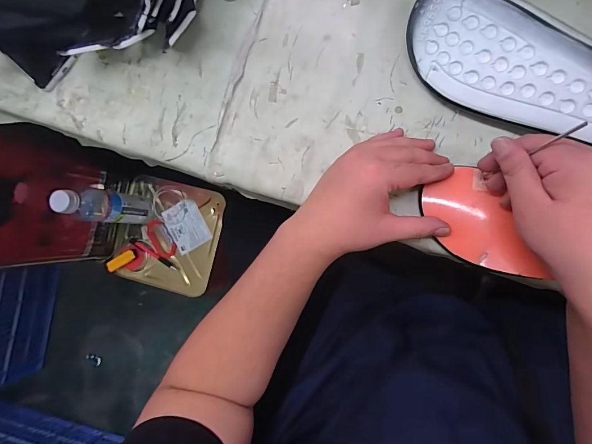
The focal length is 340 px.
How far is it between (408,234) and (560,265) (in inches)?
4.69

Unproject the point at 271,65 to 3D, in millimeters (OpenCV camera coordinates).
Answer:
(-25, -175, 382)

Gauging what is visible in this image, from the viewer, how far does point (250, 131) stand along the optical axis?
0.382 metres

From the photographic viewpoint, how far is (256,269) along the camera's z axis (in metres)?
0.333

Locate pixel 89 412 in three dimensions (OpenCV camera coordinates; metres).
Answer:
(-0.755, 0.703, 1.330)

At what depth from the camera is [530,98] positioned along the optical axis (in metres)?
0.287

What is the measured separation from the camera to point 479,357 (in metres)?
0.405

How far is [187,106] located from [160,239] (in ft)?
1.575

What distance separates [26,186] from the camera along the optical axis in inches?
24.42

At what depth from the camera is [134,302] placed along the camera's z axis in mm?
1226

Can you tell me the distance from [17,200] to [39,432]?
107.7 centimetres

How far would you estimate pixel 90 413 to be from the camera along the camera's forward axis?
4.365 feet

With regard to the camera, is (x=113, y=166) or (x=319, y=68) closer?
(x=319, y=68)

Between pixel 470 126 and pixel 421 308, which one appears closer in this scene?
pixel 470 126

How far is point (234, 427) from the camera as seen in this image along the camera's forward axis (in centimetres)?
32.8

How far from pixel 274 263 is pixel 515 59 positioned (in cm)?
28.8

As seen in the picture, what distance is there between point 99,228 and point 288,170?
576 millimetres

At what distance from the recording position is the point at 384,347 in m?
0.427

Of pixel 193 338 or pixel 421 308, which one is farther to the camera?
pixel 421 308

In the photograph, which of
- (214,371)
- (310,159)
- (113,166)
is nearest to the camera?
(214,371)

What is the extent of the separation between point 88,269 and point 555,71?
61.92 inches

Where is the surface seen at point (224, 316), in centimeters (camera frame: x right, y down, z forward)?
(-6.8, 9.1, 33.3)

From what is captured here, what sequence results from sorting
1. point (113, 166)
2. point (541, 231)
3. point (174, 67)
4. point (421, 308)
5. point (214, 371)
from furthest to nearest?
point (113, 166) → point (421, 308) → point (174, 67) → point (214, 371) → point (541, 231)
